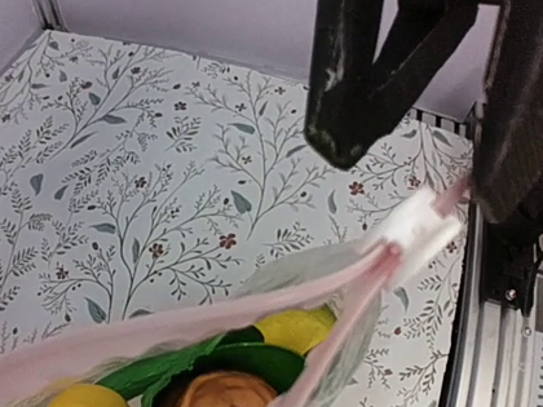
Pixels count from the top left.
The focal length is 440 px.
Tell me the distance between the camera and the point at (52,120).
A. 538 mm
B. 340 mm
A
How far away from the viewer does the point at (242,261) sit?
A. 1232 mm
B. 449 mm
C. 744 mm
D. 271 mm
B
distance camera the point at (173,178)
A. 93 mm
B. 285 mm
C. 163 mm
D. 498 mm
D
